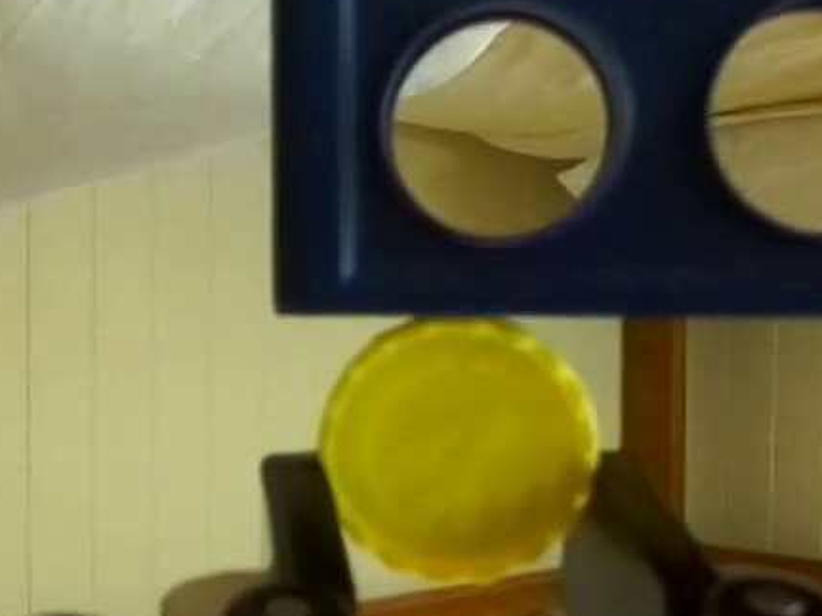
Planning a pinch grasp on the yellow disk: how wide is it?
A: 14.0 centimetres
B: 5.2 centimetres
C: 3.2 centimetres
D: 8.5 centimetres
C: 3.2 centimetres
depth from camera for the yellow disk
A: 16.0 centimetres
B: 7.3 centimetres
A: 16.0 centimetres
